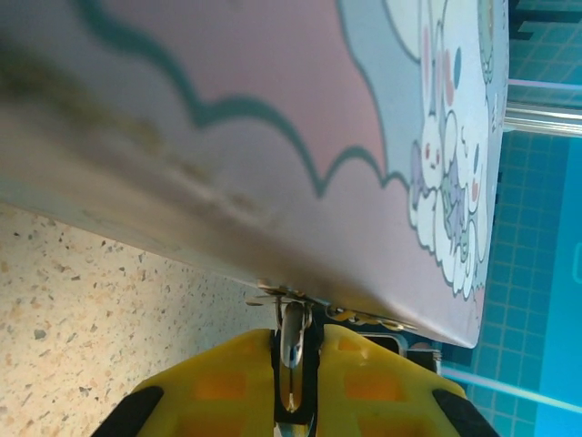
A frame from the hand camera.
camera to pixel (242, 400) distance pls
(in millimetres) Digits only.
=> 59
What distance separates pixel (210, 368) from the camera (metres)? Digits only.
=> 0.070
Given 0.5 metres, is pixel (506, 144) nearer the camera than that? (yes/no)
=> No.
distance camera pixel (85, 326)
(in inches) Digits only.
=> 4.6
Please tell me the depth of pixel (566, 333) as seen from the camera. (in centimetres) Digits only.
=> 61.1
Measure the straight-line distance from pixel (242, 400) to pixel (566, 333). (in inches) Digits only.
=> 29.8
